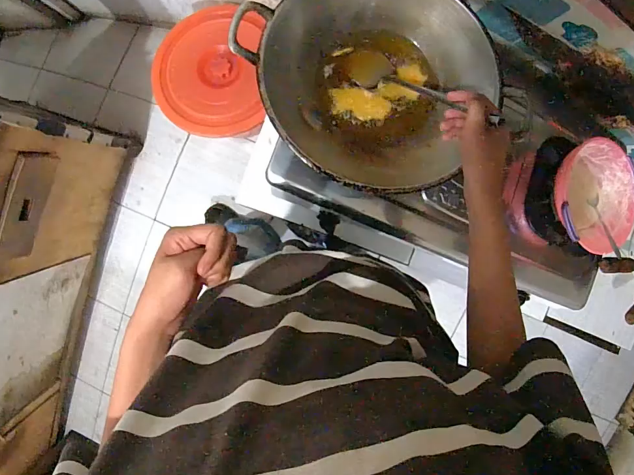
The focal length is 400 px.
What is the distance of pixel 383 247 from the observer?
84.2 centimetres

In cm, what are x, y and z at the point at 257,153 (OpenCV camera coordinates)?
(-12.5, -18.2, 84.3)

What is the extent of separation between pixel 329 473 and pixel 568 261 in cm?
72.2

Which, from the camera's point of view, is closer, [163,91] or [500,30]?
[500,30]

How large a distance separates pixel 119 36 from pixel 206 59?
628 mm

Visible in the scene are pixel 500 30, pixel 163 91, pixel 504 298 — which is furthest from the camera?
pixel 163 91

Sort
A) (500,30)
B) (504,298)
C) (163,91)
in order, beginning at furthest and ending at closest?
(163,91) > (500,30) > (504,298)

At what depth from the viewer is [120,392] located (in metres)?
0.327

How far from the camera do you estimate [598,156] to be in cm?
62.4

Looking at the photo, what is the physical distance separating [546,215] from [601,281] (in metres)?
0.383

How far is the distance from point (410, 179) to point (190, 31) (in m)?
0.700

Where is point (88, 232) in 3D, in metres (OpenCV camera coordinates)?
(-0.709, -0.029, 1.109)

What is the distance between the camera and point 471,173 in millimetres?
406

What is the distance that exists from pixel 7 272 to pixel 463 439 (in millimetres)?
985

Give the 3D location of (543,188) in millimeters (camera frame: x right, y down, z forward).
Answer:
(450, -106, 702)

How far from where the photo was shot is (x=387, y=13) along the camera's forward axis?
1.949 ft

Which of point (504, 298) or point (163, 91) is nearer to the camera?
point (504, 298)

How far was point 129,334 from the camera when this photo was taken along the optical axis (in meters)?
0.330

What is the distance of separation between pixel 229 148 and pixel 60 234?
24.91 inches

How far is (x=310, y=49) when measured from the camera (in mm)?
612

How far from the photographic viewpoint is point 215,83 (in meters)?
0.980

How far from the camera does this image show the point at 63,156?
82.1cm
